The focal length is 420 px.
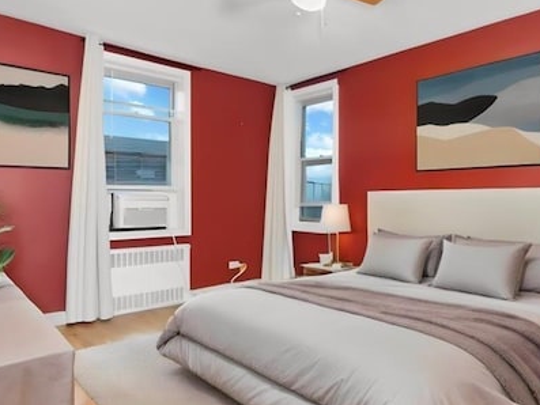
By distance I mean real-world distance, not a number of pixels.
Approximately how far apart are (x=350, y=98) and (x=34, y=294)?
3.63m

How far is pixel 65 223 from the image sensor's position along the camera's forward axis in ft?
13.5

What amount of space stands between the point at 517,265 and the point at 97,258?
3.54m

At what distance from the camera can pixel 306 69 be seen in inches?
192

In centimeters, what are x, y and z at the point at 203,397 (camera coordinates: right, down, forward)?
(-37, 113, 255)

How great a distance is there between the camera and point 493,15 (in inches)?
127

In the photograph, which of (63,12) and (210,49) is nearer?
(63,12)

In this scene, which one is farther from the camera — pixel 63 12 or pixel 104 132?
pixel 104 132

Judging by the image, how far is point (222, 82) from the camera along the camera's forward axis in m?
5.12

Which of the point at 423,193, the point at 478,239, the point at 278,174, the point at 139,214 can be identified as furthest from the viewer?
the point at 278,174

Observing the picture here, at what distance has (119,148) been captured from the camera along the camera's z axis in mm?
4636

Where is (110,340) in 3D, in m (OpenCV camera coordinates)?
(-1.28, 1.12, 3.67)

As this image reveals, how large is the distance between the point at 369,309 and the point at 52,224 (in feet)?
10.1

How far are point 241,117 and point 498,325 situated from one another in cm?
403

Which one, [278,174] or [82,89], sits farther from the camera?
[278,174]

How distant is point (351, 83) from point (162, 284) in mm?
3016

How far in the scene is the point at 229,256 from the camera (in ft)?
17.2

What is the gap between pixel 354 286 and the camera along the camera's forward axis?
2.97 metres

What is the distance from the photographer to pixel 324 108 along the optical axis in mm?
5297

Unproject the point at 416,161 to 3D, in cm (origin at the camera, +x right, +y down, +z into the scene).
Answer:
(145, -41, 402)

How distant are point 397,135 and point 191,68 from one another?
2.42m

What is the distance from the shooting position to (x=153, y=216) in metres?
4.60

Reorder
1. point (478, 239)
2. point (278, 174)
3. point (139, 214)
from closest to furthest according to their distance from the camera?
point (478, 239), point (139, 214), point (278, 174)
